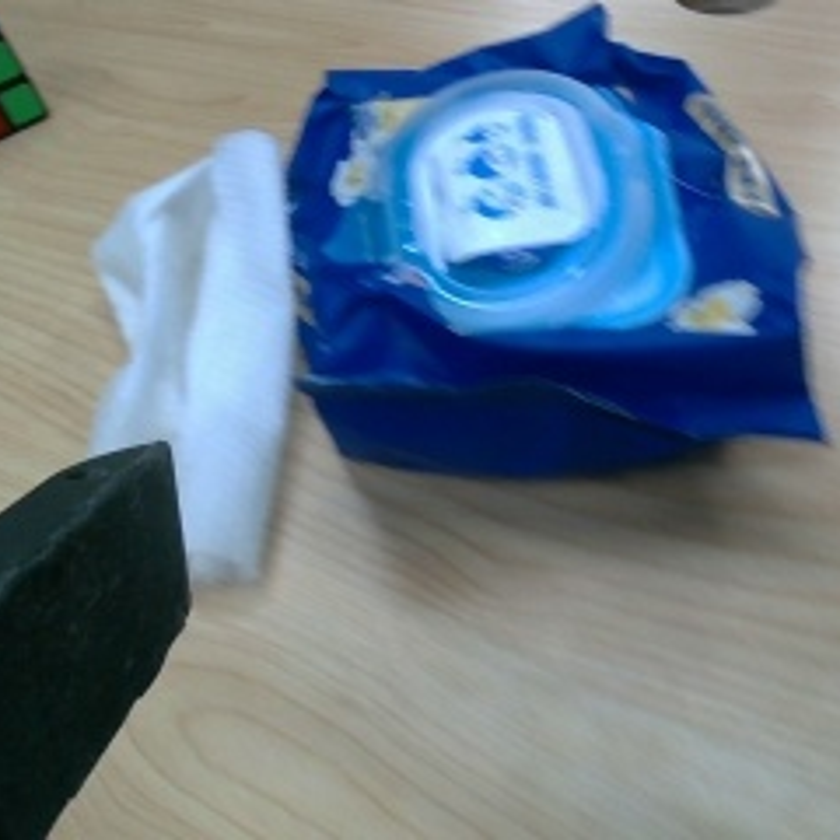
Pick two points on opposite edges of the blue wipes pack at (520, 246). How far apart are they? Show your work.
Actual size: about 14.0 cm
Endpoints: (298, 269), (792, 220)
Apparent size = sqrt((792 - 298)^2 + (269 - 220)^2) = 496 px
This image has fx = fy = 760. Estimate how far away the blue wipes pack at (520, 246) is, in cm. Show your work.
Distance from the camera = focal length * actual size / apparent size = 760 * 14.0 / 496 = 21.5 cm
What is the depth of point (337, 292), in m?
0.182
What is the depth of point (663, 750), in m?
0.151
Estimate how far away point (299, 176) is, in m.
0.265
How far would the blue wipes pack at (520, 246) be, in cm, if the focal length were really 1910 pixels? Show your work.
Distance from the camera = focal length * actual size / apparent size = 1910 * 14.0 / 496 = 53.9 cm
